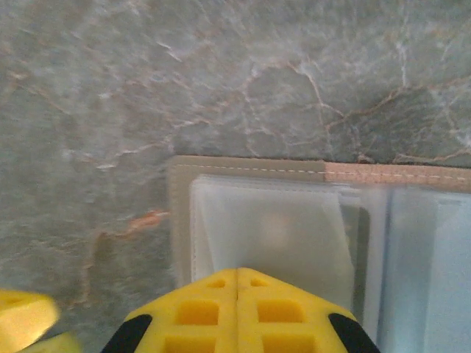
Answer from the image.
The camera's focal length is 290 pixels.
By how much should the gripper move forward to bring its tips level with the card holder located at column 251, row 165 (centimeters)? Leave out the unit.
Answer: 2.4
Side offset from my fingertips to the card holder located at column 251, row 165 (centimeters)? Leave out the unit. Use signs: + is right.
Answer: +0.4
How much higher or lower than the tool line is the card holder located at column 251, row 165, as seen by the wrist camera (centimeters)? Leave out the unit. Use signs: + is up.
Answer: +3.1
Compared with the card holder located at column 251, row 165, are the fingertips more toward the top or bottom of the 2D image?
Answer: bottom
